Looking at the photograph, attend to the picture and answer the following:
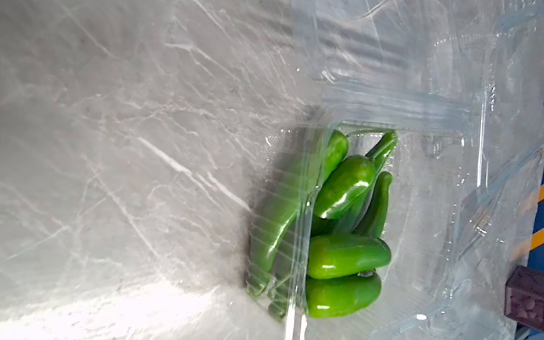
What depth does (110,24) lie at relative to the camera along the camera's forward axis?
15.7cm

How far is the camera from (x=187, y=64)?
7.15 inches

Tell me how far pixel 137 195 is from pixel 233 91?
0.225 ft

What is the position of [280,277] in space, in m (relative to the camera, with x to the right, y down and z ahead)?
(0.005, 0.055, 0.217)

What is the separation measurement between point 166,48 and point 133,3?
0.84 inches

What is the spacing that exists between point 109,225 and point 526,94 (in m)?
0.53

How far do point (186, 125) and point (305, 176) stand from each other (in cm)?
7.7

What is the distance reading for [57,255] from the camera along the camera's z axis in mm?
158

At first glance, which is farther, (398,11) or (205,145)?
(398,11)

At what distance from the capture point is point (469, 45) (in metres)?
0.37

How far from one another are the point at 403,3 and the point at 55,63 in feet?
0.80

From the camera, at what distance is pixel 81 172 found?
0.16 meters

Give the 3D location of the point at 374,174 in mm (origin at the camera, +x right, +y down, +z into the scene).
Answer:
(62, 2, 236)

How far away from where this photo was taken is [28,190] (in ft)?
0.48

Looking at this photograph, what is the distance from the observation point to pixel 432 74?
333 millimetres

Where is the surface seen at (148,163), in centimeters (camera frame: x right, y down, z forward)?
(-5.6, -0.3, 17.7)

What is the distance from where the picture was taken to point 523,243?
601mm

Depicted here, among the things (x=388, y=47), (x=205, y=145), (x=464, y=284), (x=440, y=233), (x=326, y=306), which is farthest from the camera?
(x=464, y=284)

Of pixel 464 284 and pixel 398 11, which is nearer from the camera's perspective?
pixel 398 11

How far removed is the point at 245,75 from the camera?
0.672ft

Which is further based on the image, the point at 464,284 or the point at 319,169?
the point at 464,284

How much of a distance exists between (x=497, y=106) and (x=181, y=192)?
399 mm

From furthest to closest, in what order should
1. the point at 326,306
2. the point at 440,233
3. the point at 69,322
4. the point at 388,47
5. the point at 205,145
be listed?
the point at 440,233 > the point at 388,47 > the point at 326,306 > the point at 205,145 > the point at 69,322
